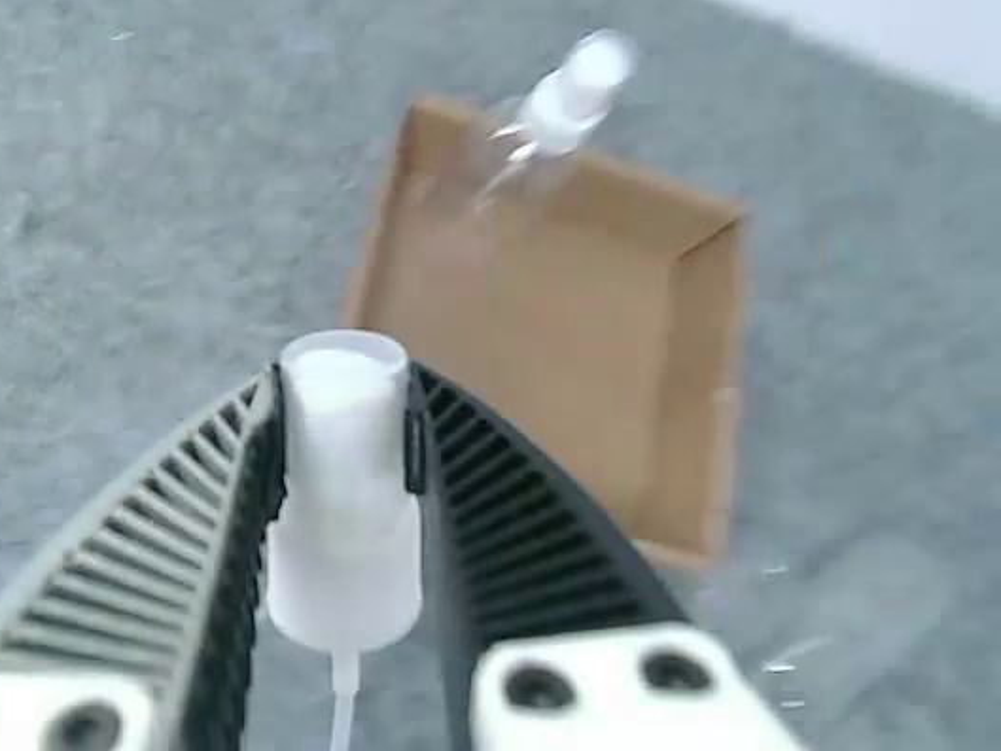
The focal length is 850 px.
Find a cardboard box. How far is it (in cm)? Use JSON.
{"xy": [699, 392], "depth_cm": 34.7}
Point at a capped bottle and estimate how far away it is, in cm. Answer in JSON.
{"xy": [555, 118], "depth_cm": 28.4}
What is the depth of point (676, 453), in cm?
34.2
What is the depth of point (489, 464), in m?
0.11
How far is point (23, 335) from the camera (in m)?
0.30
